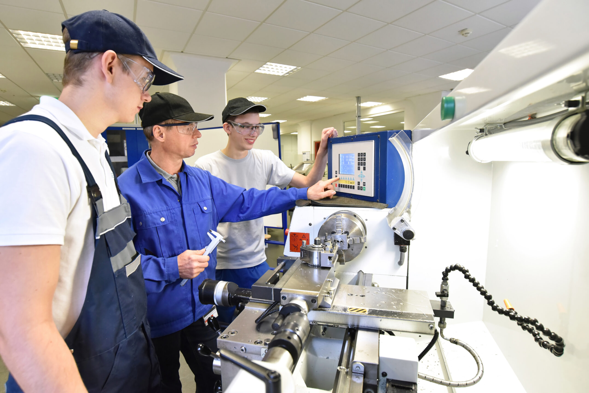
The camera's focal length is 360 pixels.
the dark green baseball cap at pixel (x=169, y=110) size along longest axis - 25 cm
real length of the safety glasses at pixel (x=182, y=127) - 15 cm
the navy blue baseball cap at pixel (x=114, y=40) longest dimension - 27 cm
the dark green baseball cap at pixel (x=169, y=110) → the cable on machine at pixel (x=513, y=315) length - 119 cm
far object the safety glasses at pixel (x=182, y=127) vs the cable on machine at pixel (x=513, y=315) - the safety glasses
